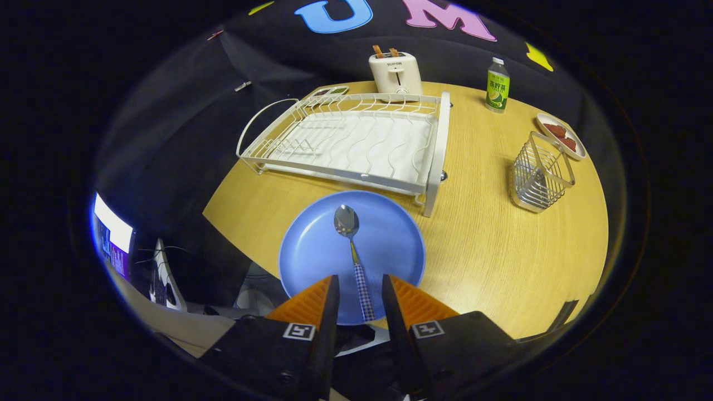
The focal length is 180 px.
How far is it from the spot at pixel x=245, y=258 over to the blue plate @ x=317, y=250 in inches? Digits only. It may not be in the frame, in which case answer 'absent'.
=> 43.4
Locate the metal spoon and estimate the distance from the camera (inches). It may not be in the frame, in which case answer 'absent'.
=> x=351, y=245, 9.1 inches
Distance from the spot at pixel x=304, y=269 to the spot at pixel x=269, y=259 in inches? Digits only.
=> 3.0
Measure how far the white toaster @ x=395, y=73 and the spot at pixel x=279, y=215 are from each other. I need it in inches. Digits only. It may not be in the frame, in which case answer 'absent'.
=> 17.4
